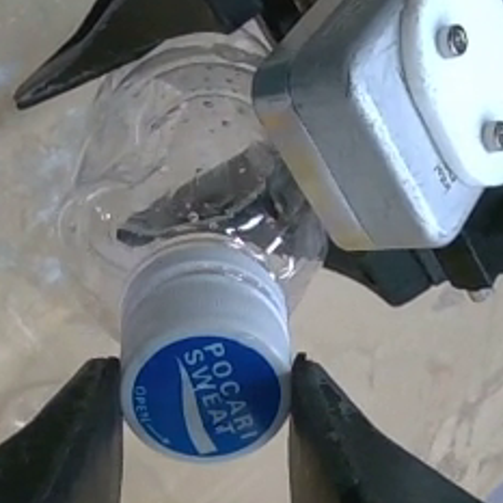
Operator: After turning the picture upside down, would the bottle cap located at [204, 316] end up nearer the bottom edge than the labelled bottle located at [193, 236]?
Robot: no
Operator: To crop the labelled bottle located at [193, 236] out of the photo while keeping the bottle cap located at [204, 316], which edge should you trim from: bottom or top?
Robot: top
